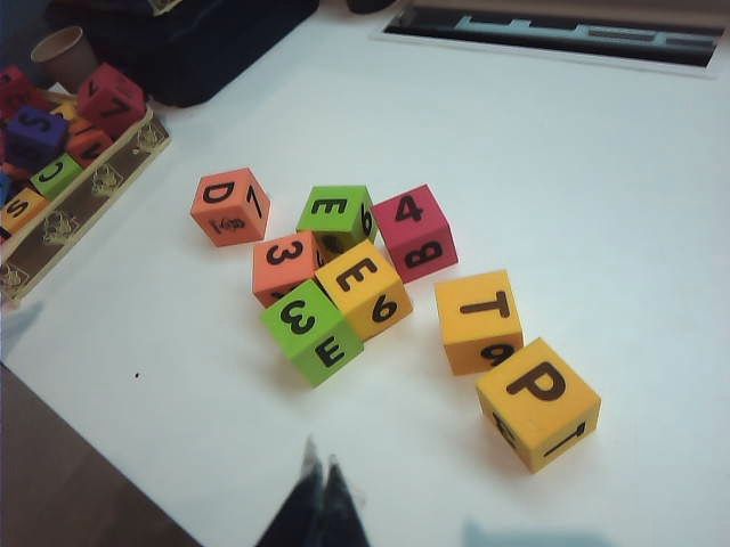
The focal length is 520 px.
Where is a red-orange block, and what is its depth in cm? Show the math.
Location: (232, 205)
Edge pixels: (192, 216), (268, 200)
Apparent size = sqrt((268 - 192)**2 + (216 - 200)**2) = 78 px
True size ~ 7.7 cm
Depth = focal length * true size / apparent size = 520 * 7.7 / 78 = 51.3 cm
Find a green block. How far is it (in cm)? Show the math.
Location: (315, 336)
Edge pixels: (286, 294), (338, 369)
Apparent size = sqrt((338 - 286)**2 + (369 - 294)**2) = 91 px
True size ~ 7.0 cm
Depth = focal length * true size / apparent size = 520 * 7.0 / 91 = 40.0 cm
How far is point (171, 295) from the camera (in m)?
0.497
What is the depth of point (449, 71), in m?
0.584
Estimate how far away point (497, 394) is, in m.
0.306
